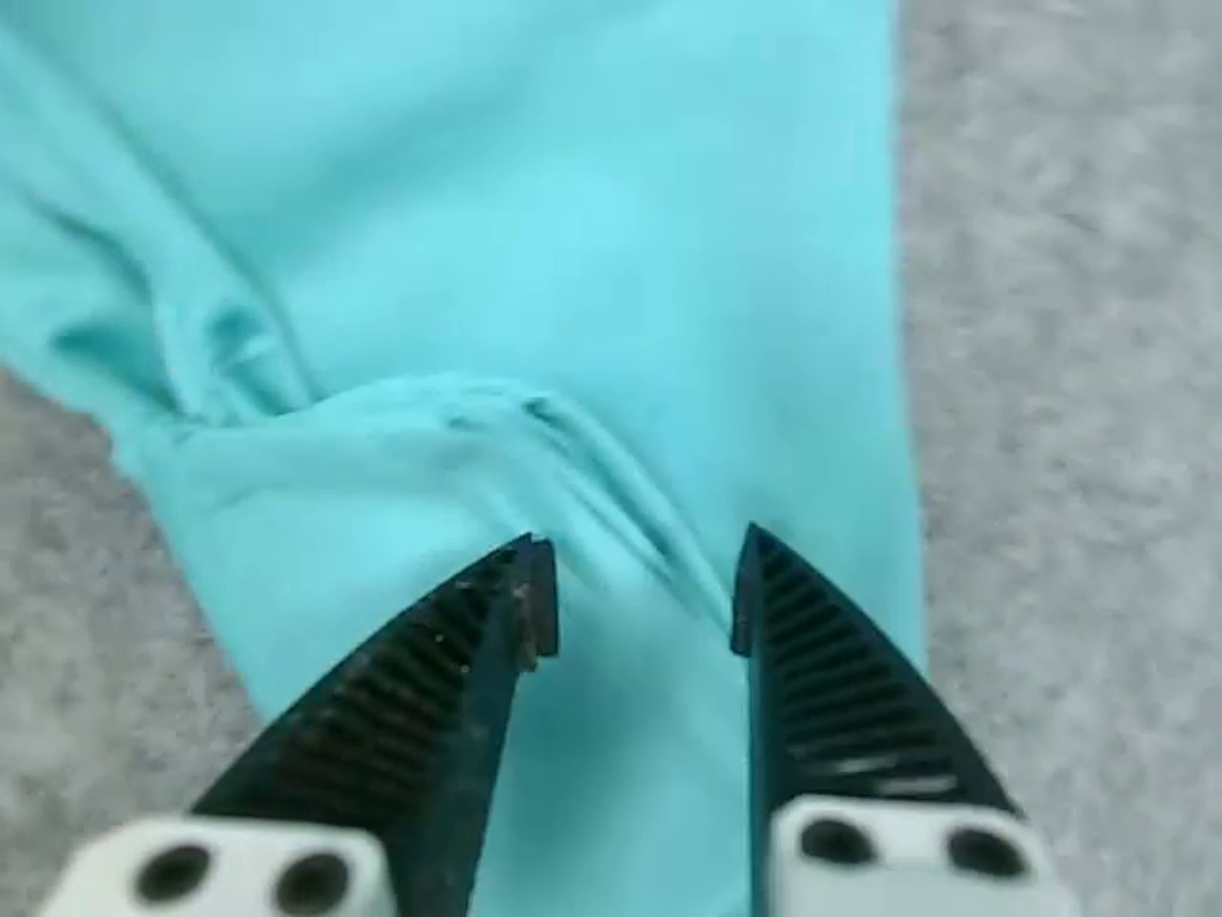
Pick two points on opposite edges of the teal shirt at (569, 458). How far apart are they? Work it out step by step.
Real size ~ 12.9 cm
Edges: (115, 458), (911, 458)
Apparent size = 911 - 115 = 796 px
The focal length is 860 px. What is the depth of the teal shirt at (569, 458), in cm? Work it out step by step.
Depth = focal length * real size / apparent size = 860 * 12.9 / 796 = 13.9 cm
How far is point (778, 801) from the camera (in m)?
0.08
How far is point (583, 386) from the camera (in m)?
0.14
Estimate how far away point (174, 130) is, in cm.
12.0
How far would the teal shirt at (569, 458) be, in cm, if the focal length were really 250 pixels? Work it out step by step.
Depth = focal length * real size / apparent size = 250 * 12.9 / 796 = 4.1 cm
